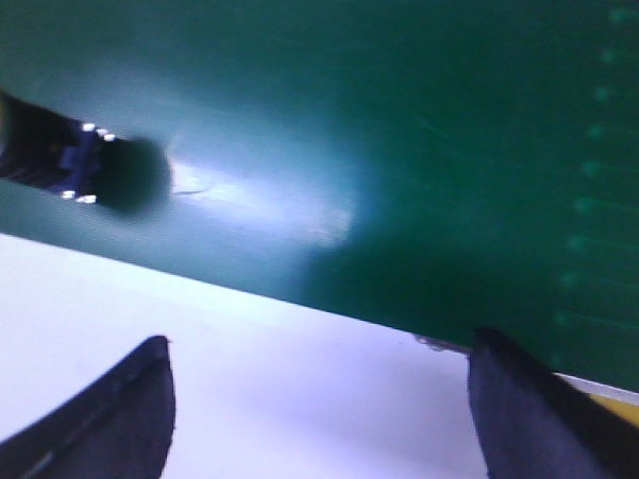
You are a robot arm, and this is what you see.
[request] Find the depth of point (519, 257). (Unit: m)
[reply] 0.208 m
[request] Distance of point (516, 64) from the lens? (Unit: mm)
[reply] 208 mm
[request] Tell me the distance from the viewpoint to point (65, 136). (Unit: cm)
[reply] 21.2 cm
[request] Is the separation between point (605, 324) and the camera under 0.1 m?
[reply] Nope
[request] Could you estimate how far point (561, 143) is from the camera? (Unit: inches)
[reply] 8.2 in
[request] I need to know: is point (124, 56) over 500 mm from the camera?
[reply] Nope
